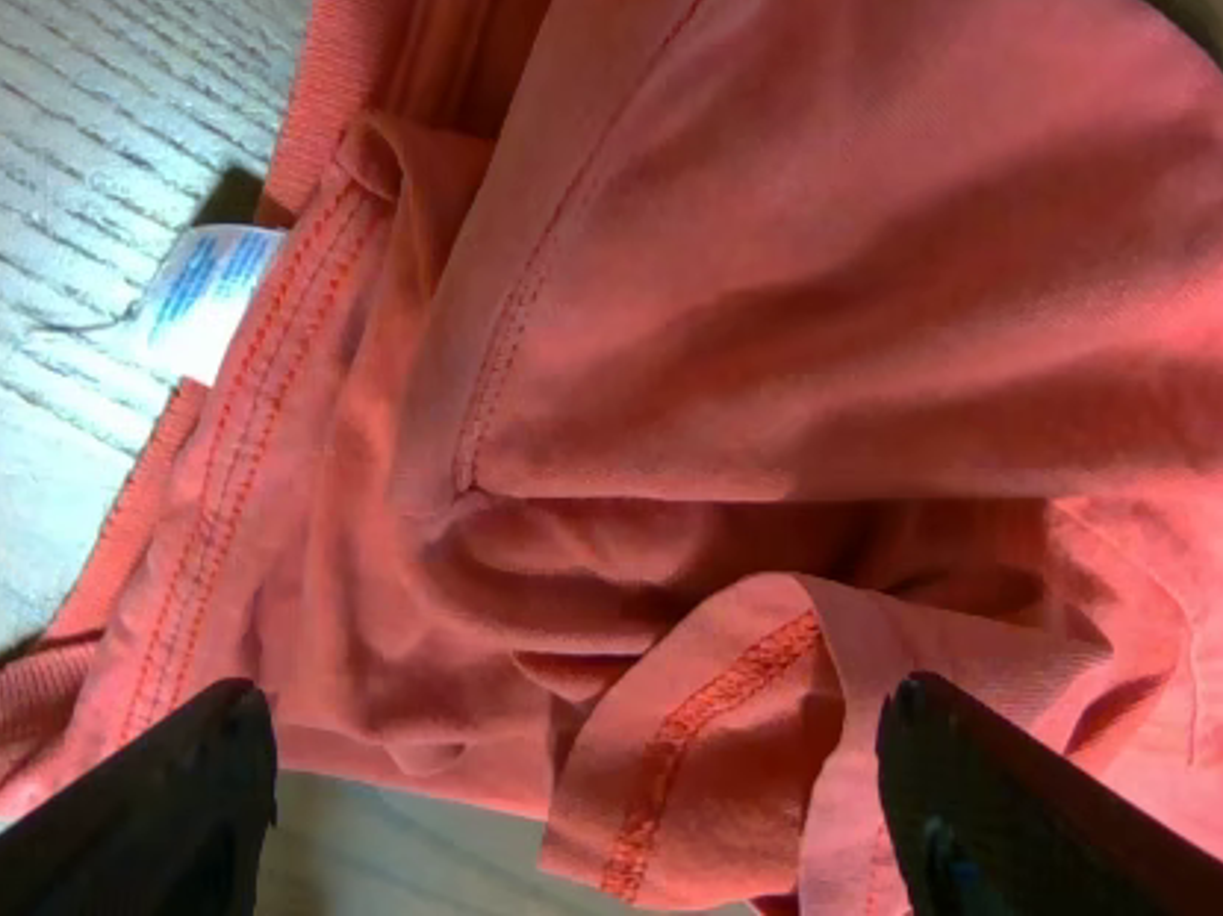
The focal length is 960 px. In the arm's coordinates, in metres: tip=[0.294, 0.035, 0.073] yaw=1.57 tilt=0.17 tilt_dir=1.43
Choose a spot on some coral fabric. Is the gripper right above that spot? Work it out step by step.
Coral fabric: pixel (838, 346)
Spot straight below the gripper: (515, 465)
Gap right in the picture ≈ 0.050 m
Gap up in the picture ≈ 0.013 m
Picture right, in the arm's axes = (cos(yaw), sin(yaw)) = (cos(1.57), sin(1.57)) = (0.001, 1.000)
Picture up, in the arm's axes = (-sin(yaw), cos(yaw)) = (-1.000, 0.001)
Move = gap right × picture right + gap up × picture up = 0.050 × (0.001, 1.000) + 0.013 × (-1.000, 0.001) = (-0.013, 0.050) m
Target = tip + move = (0.294, 0.035) + (-0.013, 0.050) = (0.281, 0.085) m
Distance to move = √((-0.013)² + 0.050²) = 0.052 m
Lined up (within 0.02 m)? 0.052 ≥ 0.02, so no
